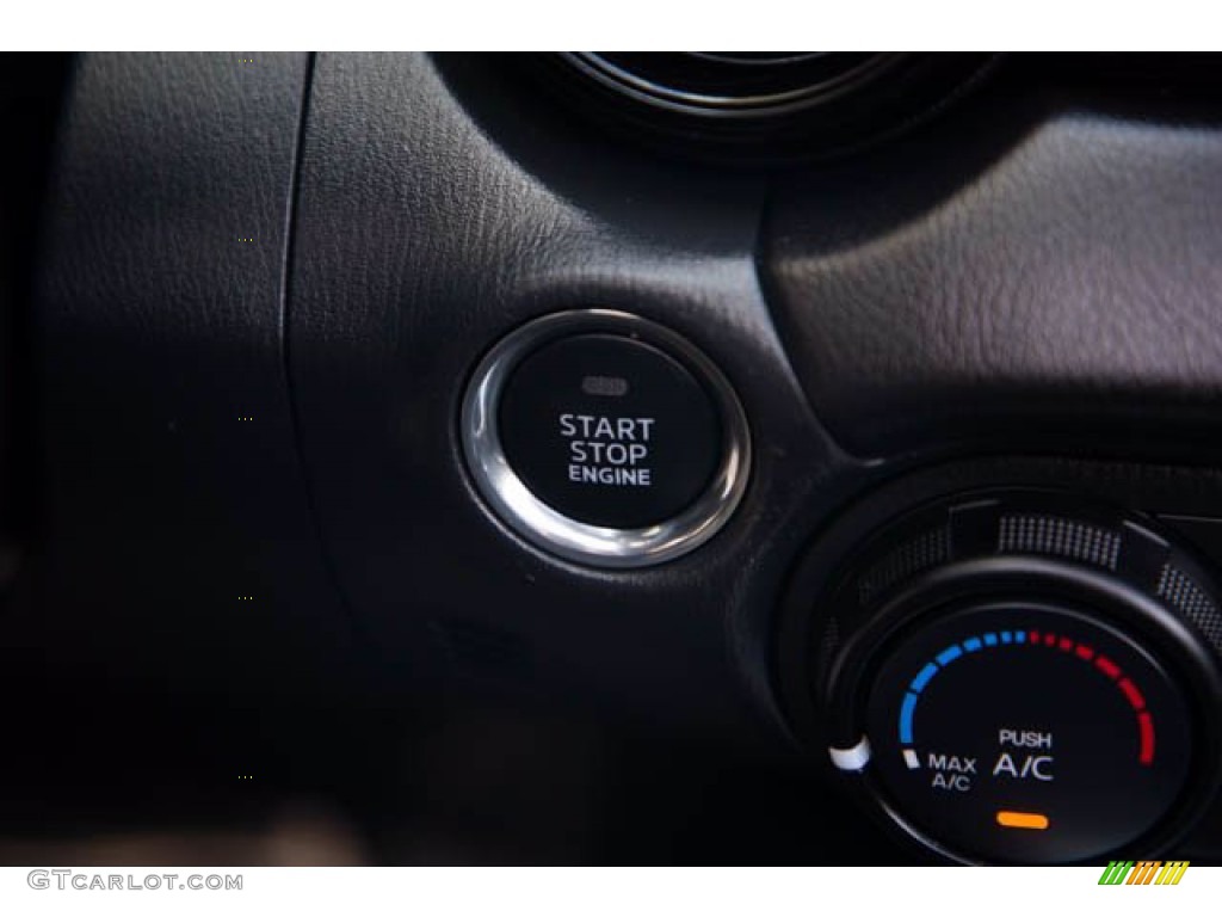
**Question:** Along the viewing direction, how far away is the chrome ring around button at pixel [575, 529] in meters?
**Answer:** 0.306

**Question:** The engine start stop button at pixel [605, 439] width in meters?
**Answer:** 0.038

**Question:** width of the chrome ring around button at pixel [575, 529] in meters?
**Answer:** 0.038

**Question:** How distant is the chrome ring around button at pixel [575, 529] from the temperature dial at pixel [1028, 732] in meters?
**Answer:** 0.064

